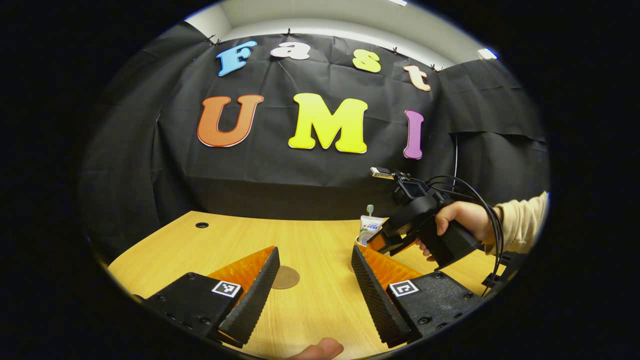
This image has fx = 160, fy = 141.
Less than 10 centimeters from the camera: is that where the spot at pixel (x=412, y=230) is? no
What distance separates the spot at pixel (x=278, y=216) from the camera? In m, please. It's roughly 0.645 meters from the lens.
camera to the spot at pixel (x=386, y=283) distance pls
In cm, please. I'd say 8.0 centimeters.
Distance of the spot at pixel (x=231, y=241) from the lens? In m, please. It's 0.398 meters away.
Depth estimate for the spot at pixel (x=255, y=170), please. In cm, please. Estimated at 58.6 centimeters.
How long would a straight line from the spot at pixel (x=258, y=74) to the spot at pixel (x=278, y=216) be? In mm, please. The distance is about 762 millimeters.
